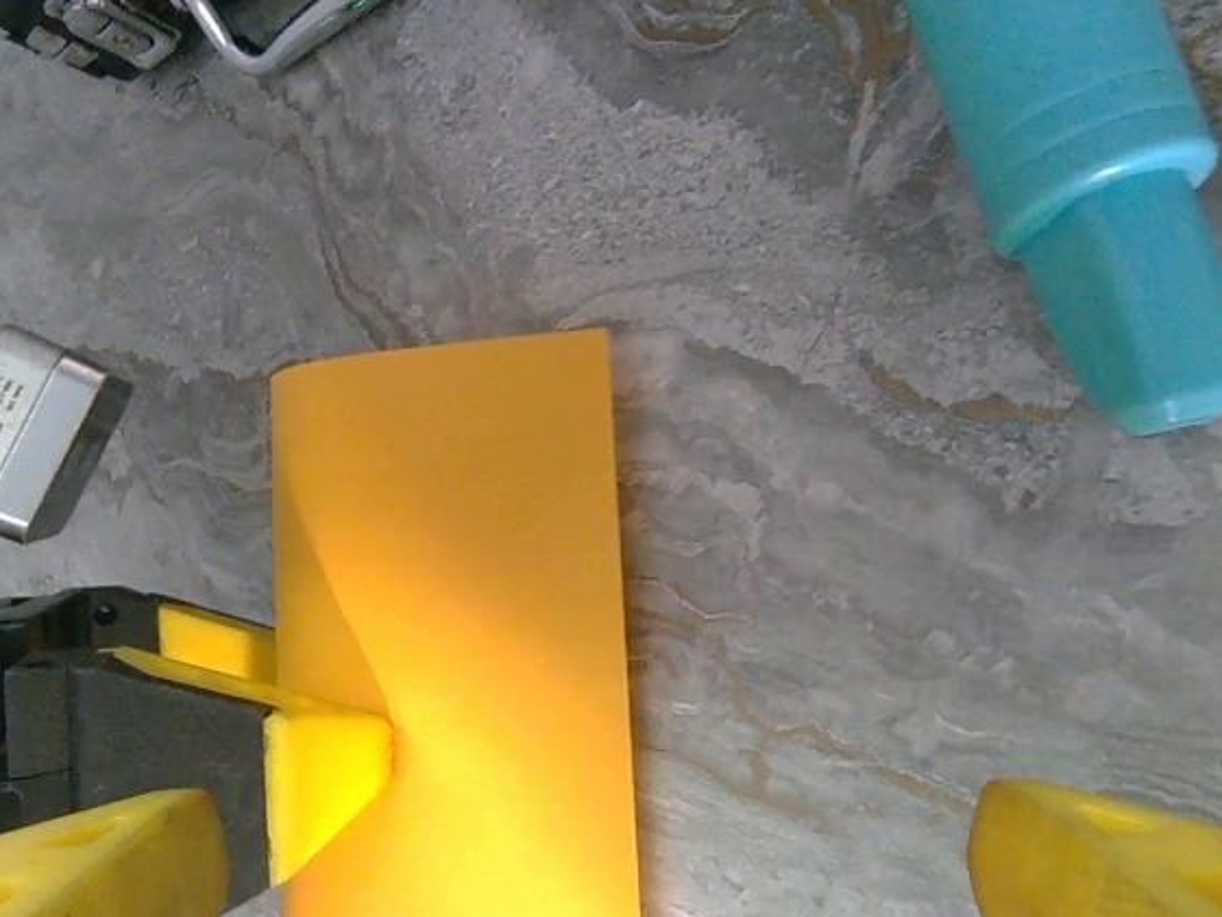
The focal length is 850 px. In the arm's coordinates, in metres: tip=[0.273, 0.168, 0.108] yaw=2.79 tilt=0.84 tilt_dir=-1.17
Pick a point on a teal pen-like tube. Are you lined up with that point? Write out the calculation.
Teal pen-like tube: pixel (1088, 157)
Going straight down, the gripper lands at: (885, 732)
Offset right in the picture ≈ 0.048 m
Offset up in the picture ≈ 0.088 m
Picture right, in the arm's axes = (cos(yaw), sin(yaw)) = (cos(2.79), sin(2.79)) = (-0.939, 0.344)
Picture up, in the arm's axes = (-sin(yaw), cos(yaw)) = (-0.344, -0.939)
Move = offset right × picture right + offset up × picture up = 0.048 × (-0.939, 0.344) + 0.088 × (-0.344, -0.939) = (-0.075, -0.066) m
New position = tip + move = (0.273, 0.168) + (-0.075, -0.066) = (0.198, 0.102) m
Distance to move = √((-0.075)² + (-0.066)²) = 0.100 m
Lined up (within 0.02 m)? 0.100 ≥ 0.02, so no
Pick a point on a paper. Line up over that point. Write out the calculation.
Paper: pixel (465, 637)
Going straight down, the gripper lands at: (885, 732)
Offset right in the picture ≈ -0.092 m
Offset up in the picture ≈ 0.019 m
Picture right, in the arm's axes = (cos(yaw), sin(yaw)) = (cos(2.79), sin(2.79)) = (-0.939, 0.344)
Picture up, in the arm's axes = (-sin(yaw), cos(yaw)) = (-0.344, -0.939)
Move = offset right × picture right + offset up × picture up = -0.092 × (-0.939, 0.344) + 0.019 × (-0.344, -0.939) = (0.080, -0.049) m
New position = tip + move = (0.273, 0.168) + (0.080, -0.049) = (0.353, 0.119) m
Distance to move = √(0.080² + (-0.049)²) = 0.094 m
Lined up already (within 0.02 m)? 0.094 ≥ 0.02, so no
